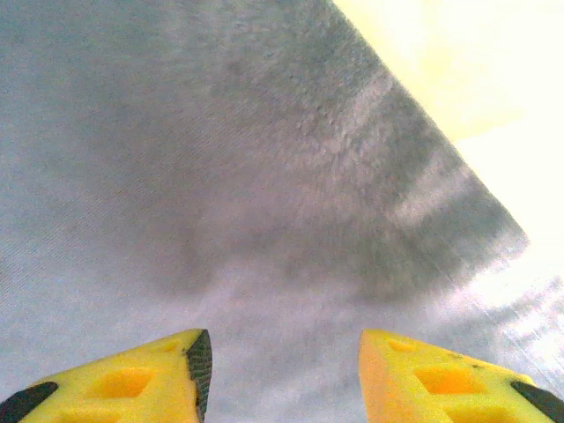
Query: distance camera the spot at pixel (129,21)
I need it in centimeters.
Result: 7.4
Query: From the camera, how far is the pale table at (458,79)? I need it in centimeters.
Result: 7.6
Query: The spot at pixel (381,115): less than 20 centimeters from camera? Yes or no?
Result: yes
Query: Tell me: the spot at pixel (374,136) or the spot at pixel (234,310), which is nearer the camera?
Result: spot at pixel (374,136)
Query: Checking: how far is the spot at pixel (327,159) from my camera right now? I need it in centimeters.
Result: 8.6
Query: From this vantage point, how far off is the spot at pixel (329,406)? I need it in centimeters.
Result: 12.8
Query: Say whether the spot at pixel (19,400) is located less than 3.6 centimeters from the camera that shot this. Yes or no?
Result: no
Query: How far would I have to move to get from the spot at pixel (327,159) to the pale table at (458,79) in a straight line? I need it in centimeters.
Result: 3.4
